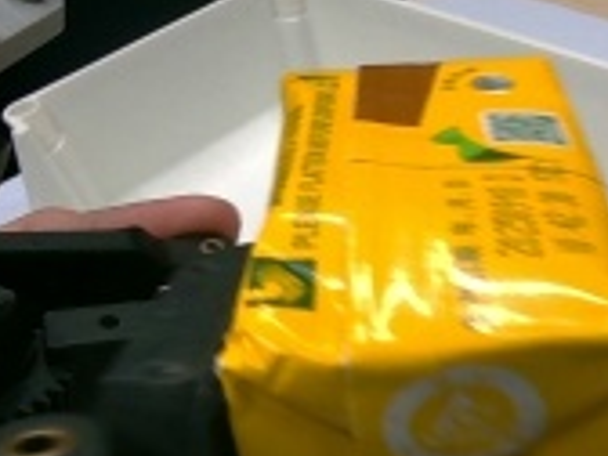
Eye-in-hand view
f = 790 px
camera to the surface at x=5, y=247 distance pls
Round it. Reply in plain English.
Answer:
From where the picture was taken, the surface at x=5, y=247 is about 15cm away.
Tell me the distance between the surface at x=5, y=247 and the surface at x=403, y=323. Round it. Reply in plain English.
Answer:
Going straight from the surface at x=5, y=247 to the surface at x=403, y=323 covers 11cm.
Find the distance between the surface at x=121, y=193 and the camera. Round it. Reply in plain English.
Answer:
The z-distance from the camera to the surface at x=121, y=193 is 47cm.
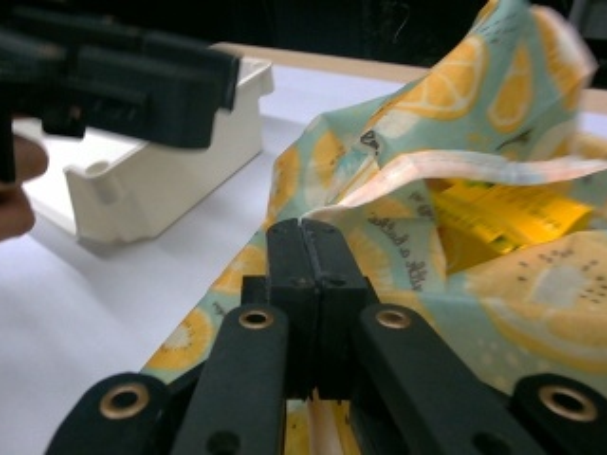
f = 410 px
camera to the surface at x=63, y=213 distance pls
Round it. Reply in plain English.
Answer:
From where the picture was taken, the surface at x=63, y=213 is about 36cm away.
Tell me the distance between the surface at x=63, y=213 and the surface at x=124, y=315. Round it. Reply in plain English.
Answer:
Going straight from the surface at x=63, y=213 to the surface at x=124, y=315 covers 16cm.
Find the distance between the surface at x=78, y=304 and the camera. Round it. Reply in plain English.
Answer:
The z-distance from the camera to the surface at x=78, y=304 is 28cm.
